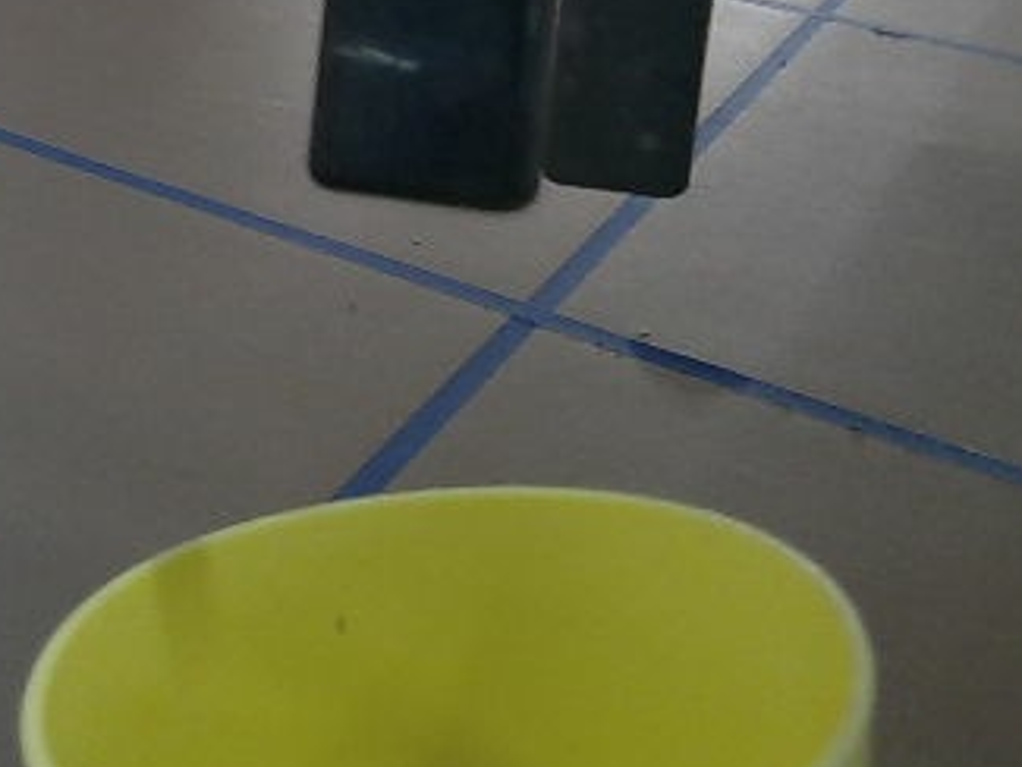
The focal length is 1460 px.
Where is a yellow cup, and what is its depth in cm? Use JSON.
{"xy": [444, 737], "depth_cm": 16.4}
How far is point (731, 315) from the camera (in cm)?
51.6
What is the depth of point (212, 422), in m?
0.438
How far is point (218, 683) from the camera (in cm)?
15.9
